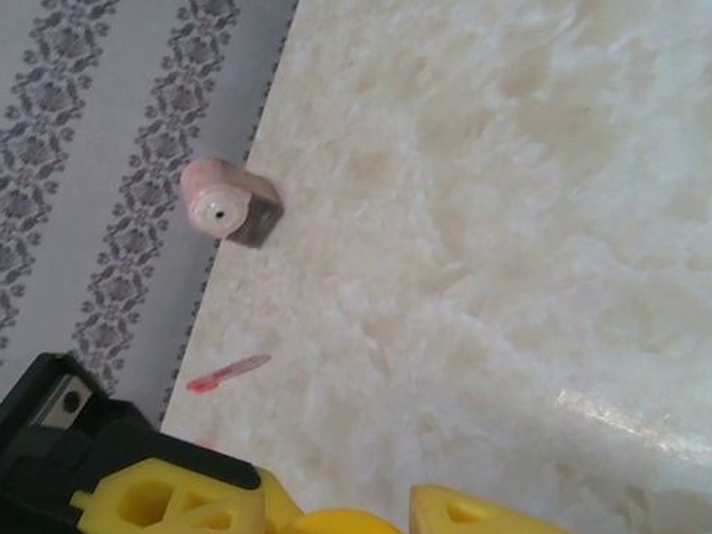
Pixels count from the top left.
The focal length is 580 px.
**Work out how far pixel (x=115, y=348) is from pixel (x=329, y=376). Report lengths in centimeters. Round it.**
approx. 35 centimetres

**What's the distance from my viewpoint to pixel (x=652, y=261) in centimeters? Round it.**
approx. 30 centimetres

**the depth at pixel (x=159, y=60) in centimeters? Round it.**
approx. 66 centimetres

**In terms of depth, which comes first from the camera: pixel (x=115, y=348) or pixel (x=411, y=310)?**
pixel (x=411, y=310)

